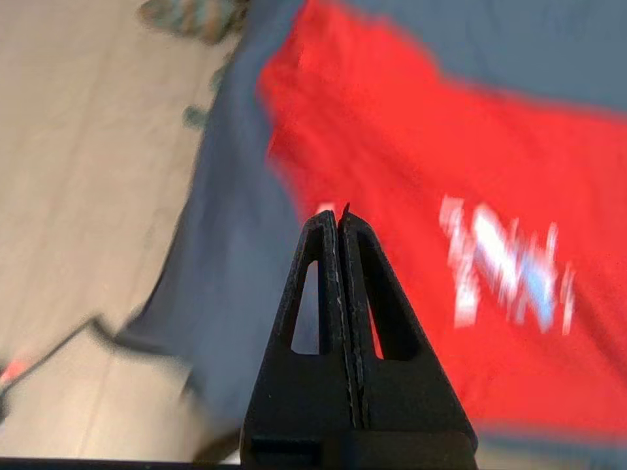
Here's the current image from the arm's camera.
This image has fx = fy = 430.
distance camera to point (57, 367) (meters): 0.899
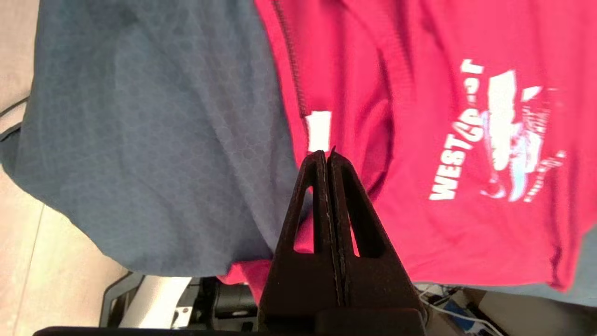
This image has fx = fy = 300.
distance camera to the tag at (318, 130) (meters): 0.189
